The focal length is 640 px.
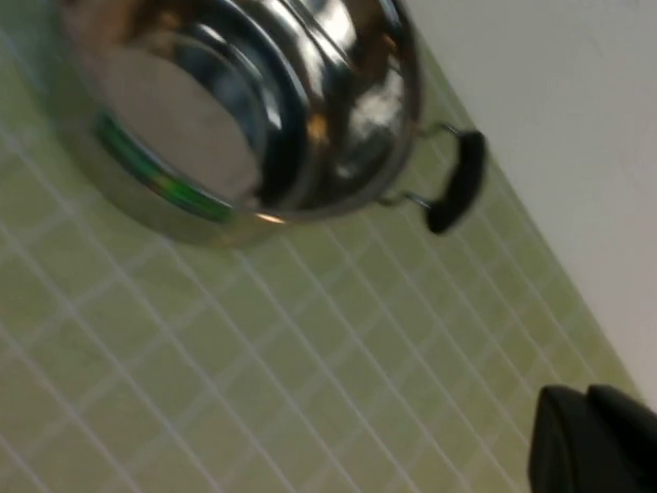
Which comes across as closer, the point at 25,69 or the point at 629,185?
the point at 25,69

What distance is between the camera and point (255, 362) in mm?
481

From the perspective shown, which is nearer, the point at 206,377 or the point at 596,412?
the point at 596,412

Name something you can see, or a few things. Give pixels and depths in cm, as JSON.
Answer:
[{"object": "pot", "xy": [236, 100], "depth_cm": 49.8}]

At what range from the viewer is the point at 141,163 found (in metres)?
0.348

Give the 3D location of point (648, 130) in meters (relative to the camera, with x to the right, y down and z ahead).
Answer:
(0.277, -0.101, 0.563)

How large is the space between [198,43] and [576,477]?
45.8cm

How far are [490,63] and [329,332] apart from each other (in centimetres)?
30.1

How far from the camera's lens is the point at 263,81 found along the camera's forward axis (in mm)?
503

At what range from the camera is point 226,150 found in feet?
1.605

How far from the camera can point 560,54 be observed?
22.58 inches

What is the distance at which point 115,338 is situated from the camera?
0.426 m

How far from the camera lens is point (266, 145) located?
504mm

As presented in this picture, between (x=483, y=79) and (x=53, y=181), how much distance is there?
40.7 cm

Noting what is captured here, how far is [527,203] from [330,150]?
0.916ft

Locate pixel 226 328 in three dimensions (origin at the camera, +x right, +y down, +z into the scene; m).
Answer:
(-0.076, 0.061, 0.473)

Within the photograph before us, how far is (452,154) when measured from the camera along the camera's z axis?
64.9 cm

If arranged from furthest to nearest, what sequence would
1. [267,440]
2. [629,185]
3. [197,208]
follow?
1. [629,185]
2. [267,440]
3. [197,208]
